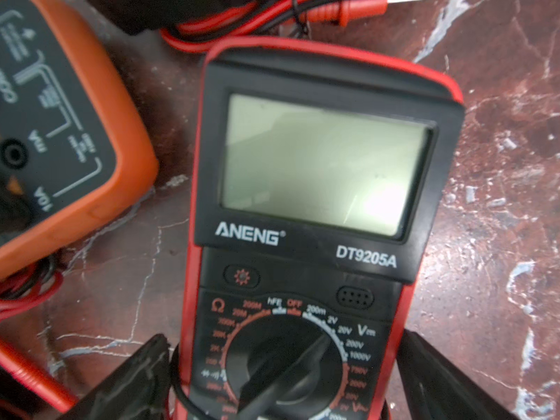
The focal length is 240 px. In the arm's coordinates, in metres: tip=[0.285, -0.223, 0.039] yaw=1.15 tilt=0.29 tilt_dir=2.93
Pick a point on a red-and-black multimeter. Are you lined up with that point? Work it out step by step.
Red-and-black multimeter: pixel (330, 127)
Where the gripper would land: (284, 341)
Error right in the image: about 0.015 m
Error up in the image: about 0.077 m
Image right, in the arm's axes = (cos(yaw), sin(yaw)) = (cos(1.15), sin(1.15)) = (0.408, 0.913)
Image up, in the arm's axes = (-sin(yaw), cos(yaw)) = (-0.913, 0.408)
Move = error right * image right + error up * image up = 0.015 * (0.408, 0.913) + 0.077 * (-0.913, 0.408) = (-0.064, 0.045) m
Goal = tip + move = (0.285, -0.223) + (-0.064, 0.045) = (0.221, -0.178) m
Length of the move = sqrt((-0.064)^2 + 0.045^2) = 0.078 m
Lined up (within 0.02 m)? 0.078 >= 0.02, so no
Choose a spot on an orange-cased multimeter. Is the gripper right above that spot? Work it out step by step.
Orange-cased multimeter: pixel (52, 161)
Where the gripper would land: (284, 341)
Error right in the image: about -0.079 m
Error up in the image: about 0.067 m
Image right, in the arm's axes = (cos(yaw), sin(yaw)) = (cos(1.15), sin(1.15)) = (0.408, 0.913)
Image up, in the arm's axes = (-sin(yaw), cos(yaw)) = (-0.913, 0.408)
Move = error right * image right + error up * image up = -0.079 * (0.408, 0.913) + 0.067 * (-0.913, 0.408) = (-0.093, -0.045) m
Goal = tip + move = (0.285, -0.223) + (-0.093, -0.045) = (0.192, -0.268) m
Length of the move = sqrt((-0.093)^2 + (-0.045)^2) = 0.103 m
Lined up (within 0.02 m)? 0.103 >= 0.02, so no
